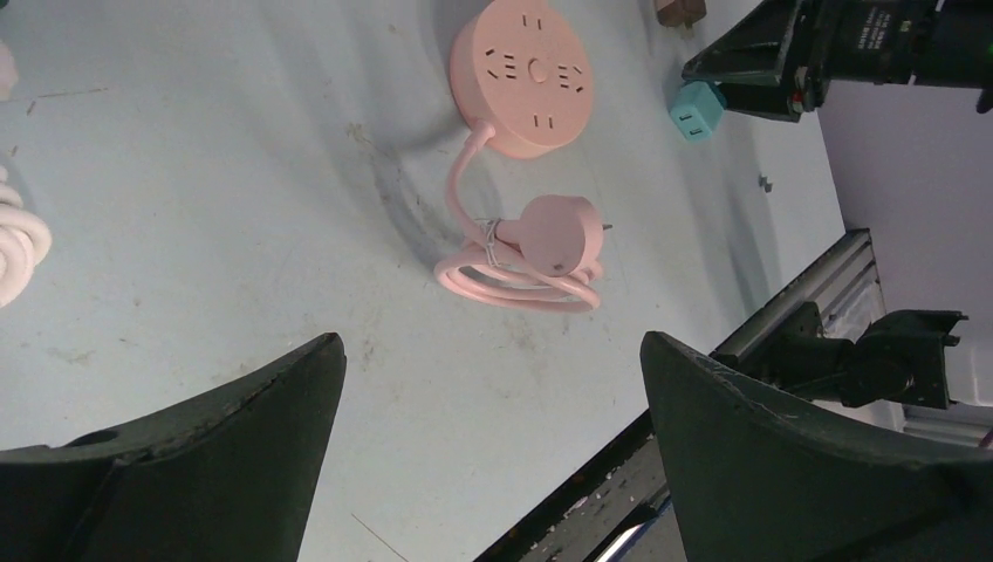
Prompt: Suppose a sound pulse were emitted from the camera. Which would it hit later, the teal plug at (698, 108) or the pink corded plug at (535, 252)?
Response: The teal plug

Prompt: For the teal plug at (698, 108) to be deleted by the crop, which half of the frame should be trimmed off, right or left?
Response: Right

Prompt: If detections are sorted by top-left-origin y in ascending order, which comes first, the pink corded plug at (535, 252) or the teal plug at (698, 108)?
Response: The teal plug

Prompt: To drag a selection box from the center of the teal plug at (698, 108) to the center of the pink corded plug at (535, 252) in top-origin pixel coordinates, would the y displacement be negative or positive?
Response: Positive

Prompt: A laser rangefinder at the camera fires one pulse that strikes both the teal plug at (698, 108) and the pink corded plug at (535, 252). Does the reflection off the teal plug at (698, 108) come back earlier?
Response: No

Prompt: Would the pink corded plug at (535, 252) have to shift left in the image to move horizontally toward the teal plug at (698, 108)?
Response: No

